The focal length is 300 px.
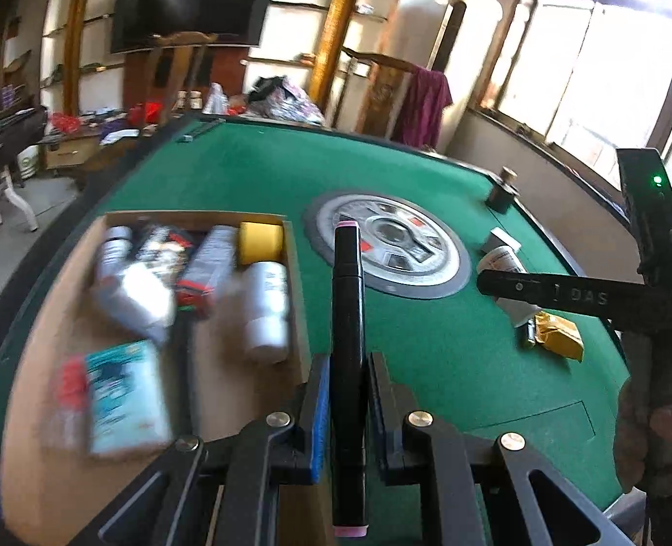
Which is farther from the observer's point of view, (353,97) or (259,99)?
(353,97)

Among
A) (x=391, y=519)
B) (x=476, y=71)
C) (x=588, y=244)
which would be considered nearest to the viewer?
(x=391, y=519)

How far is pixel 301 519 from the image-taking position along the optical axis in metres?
0.132

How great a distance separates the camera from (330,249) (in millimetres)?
337

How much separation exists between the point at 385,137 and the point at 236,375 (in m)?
1.354

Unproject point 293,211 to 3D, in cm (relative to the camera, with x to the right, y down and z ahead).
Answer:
(-5.5, -7.9, 38.0)

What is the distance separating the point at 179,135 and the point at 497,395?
67.6cm

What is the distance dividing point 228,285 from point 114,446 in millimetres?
167

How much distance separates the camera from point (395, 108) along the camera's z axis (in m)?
1.222

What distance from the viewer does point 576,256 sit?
1.043 meters

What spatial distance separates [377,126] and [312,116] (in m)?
0.743

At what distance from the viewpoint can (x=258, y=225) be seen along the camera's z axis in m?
0.268

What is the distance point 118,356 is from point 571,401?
0.426 metres

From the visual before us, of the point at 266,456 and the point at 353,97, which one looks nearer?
the point at 266,456

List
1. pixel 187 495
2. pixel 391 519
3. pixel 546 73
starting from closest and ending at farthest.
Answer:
1. pixel 187 495
2. pixel 391 519
3. pixel 546 73

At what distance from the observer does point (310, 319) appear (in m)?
0.257

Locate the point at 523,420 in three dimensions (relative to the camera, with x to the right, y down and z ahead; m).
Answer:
(0.172, 0.136, 0.214)

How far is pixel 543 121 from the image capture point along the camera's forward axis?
1329 millimetres

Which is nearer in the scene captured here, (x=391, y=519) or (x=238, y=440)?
(x=238, y=440)

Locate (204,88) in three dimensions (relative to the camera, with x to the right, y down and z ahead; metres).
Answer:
(-1.009, -1.403, 1.809)

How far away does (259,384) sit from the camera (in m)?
0.197

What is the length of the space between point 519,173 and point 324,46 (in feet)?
5.182

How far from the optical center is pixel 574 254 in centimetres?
105.1
